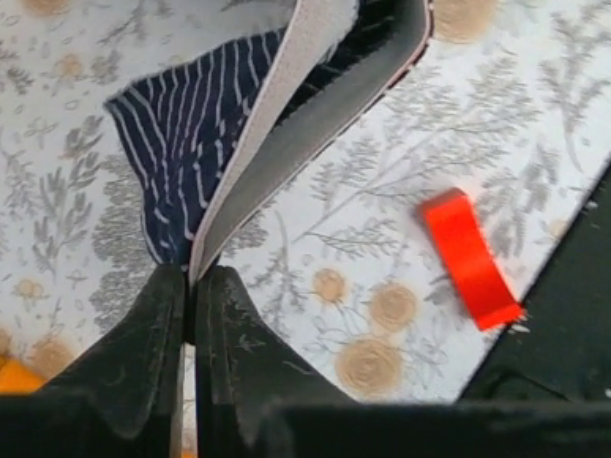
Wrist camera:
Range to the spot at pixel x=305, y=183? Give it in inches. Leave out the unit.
15.8

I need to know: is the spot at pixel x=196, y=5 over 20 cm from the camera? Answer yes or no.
Yes.

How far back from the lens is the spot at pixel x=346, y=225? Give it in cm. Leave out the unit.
40.8

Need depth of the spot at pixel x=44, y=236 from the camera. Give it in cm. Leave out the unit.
41.4

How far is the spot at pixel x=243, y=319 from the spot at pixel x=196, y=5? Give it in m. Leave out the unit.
0.317

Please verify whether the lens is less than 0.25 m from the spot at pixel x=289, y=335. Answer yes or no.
No.

